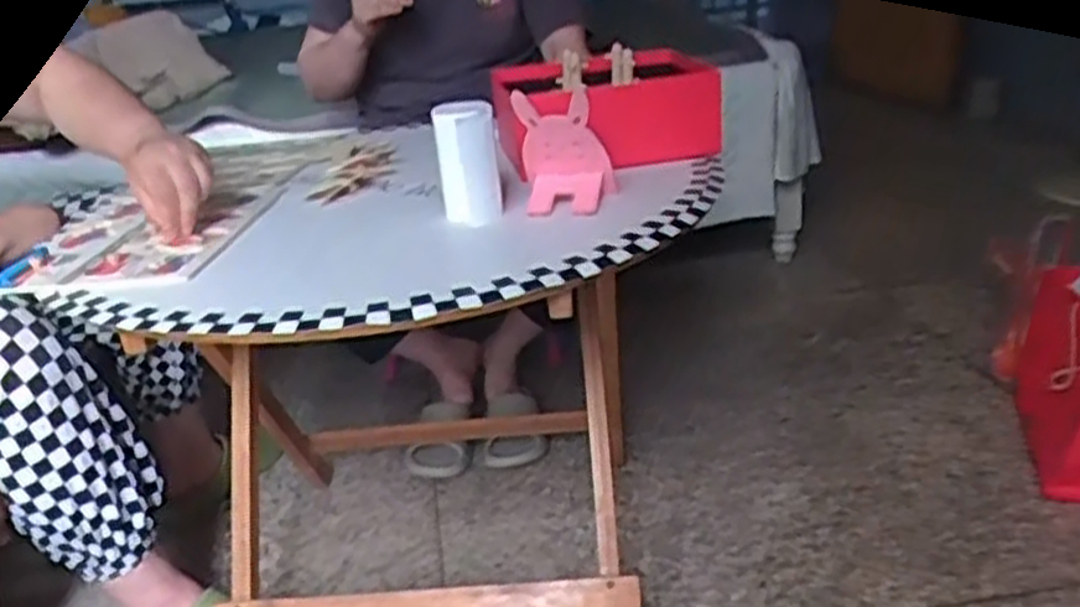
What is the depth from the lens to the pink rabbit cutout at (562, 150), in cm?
101.4
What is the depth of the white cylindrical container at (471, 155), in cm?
99.9
